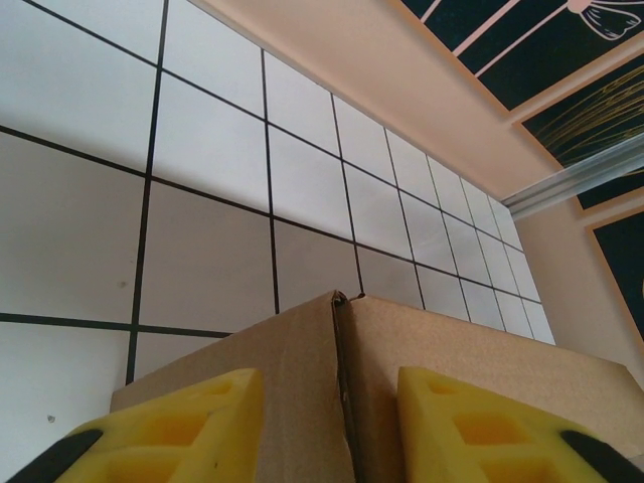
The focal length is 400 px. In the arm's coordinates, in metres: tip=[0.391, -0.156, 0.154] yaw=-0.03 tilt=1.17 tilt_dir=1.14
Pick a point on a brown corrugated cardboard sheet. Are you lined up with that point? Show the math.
Brown corrugated cardboard sheet: pixel (383, 336)
Spot straight below the gripper: (326, 388)
Gap right in the picture ≈ 0.012 m
Gap up in the picture ≈ 0.013 m
Picture right, in the arm's axes = (cos(yaw), sin(yaw)) = (cos(-0.03), sin(-0.03)) = (1.000, -0.030)
Picture up, in the arm's axes = (-sin(yaw), cos(yaw)) = (0.030, 1.000)
Move = gap right · picture right + gap up · picture up = 0.012 · (1.000, -0.030) + 0.013 · (0.030, 1.000) = (0.012, 0.013) m
New position = tip + move = (0.391, -0.156) + (0.012, 0.013) = (0.403, -0.143) m
Length of the move = √(0.012² + 0.013²) = 0.018 m
Lined up (within 0.02 m)? 0.018 < 0.02, so yes
